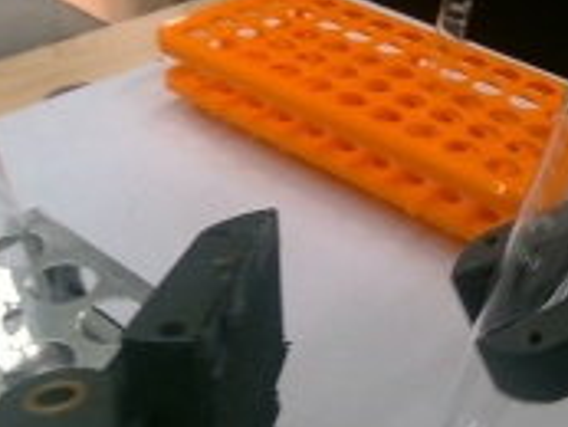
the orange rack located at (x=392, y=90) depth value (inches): 15
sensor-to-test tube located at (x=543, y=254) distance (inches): 5
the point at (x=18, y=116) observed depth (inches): 17
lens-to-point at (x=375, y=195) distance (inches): 15
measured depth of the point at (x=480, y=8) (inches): 48
